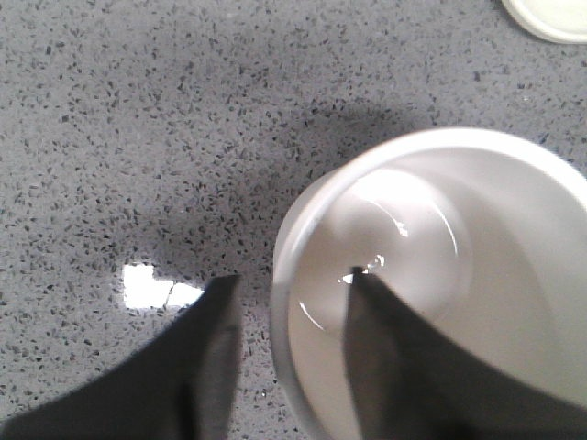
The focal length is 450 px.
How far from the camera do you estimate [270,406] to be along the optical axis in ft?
0.639

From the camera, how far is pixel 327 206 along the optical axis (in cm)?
10.8

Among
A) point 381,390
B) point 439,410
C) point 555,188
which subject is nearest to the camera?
point 439,410

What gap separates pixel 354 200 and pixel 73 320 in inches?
5.02

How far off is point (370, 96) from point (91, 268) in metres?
0.138

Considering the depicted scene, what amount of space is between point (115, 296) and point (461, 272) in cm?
14.6

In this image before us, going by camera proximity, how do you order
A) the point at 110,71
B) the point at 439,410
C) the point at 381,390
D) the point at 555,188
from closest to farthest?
the point at 439,410 → the point at 381,390 → the point at 555,188 → the point at 110,71

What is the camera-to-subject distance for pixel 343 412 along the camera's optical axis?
0.131 metres

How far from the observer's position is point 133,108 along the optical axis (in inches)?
7.38

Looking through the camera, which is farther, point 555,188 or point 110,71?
point 110,71

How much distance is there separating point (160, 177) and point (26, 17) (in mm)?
83

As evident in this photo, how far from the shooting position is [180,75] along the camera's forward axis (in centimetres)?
18.9

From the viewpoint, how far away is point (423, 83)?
0.196m

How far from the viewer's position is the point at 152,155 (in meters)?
0.188

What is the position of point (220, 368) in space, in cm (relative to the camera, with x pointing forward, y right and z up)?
(9.1, -1.5, -3.4)

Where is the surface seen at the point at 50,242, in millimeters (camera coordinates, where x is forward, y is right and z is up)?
(186, -100, -18)

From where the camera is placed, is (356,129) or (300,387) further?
(356,129)

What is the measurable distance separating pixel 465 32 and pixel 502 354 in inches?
5.22

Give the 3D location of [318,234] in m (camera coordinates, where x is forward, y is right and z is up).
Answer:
(0.194, 0.011, -0.015)

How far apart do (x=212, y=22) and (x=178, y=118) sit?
0.140 ft

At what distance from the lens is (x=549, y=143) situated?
0.660 ft

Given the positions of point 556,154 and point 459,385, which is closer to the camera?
point 459,385

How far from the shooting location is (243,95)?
0.625 ft
